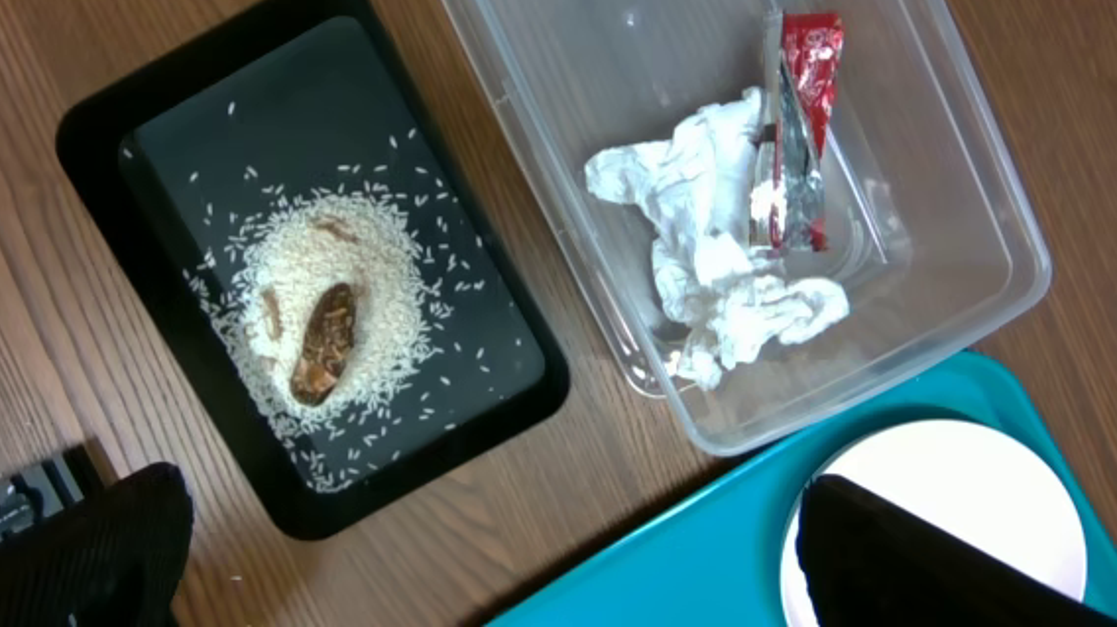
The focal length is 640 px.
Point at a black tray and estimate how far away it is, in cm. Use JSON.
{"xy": [295, 63], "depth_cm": 36.8}
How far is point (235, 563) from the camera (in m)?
0.39
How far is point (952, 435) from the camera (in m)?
0.39
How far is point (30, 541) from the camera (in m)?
0.07
